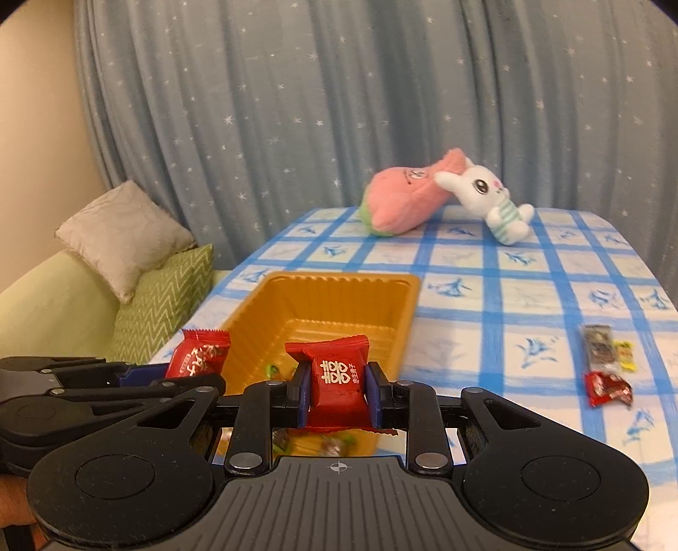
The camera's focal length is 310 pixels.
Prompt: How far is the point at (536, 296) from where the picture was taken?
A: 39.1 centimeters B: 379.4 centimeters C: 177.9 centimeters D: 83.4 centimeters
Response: A: 39.1 centimeters

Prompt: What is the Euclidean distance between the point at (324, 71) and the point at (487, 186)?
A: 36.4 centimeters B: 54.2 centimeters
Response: B: 54.2 centimeters

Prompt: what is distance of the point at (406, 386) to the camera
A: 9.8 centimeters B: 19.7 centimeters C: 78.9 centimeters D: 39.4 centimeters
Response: A: 9.8 centimeters

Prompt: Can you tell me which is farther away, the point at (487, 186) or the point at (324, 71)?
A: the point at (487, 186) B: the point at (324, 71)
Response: B: the point at (324, 71)

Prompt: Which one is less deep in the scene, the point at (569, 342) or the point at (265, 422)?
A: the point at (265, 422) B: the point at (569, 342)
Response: A: the point at (265, 422)

